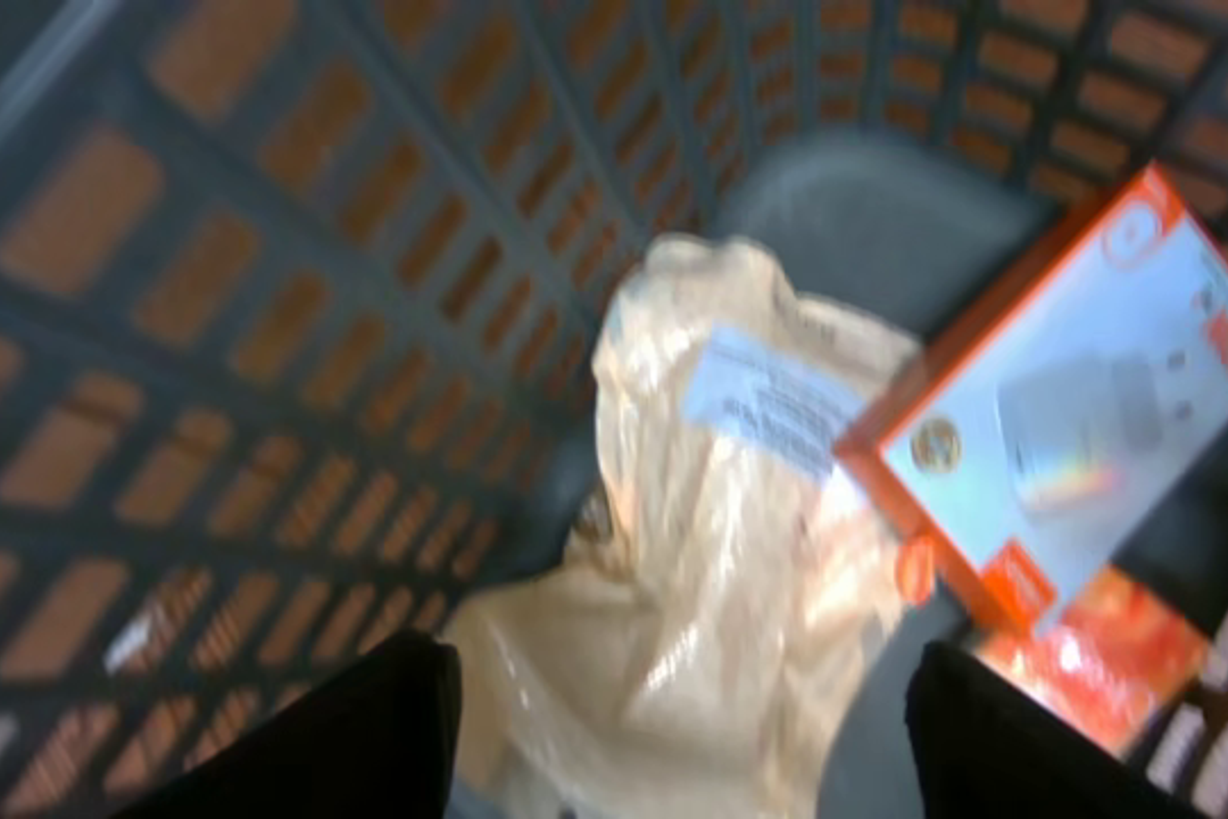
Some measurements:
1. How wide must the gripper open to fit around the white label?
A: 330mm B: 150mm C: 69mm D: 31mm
D
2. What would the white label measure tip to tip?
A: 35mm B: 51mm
B
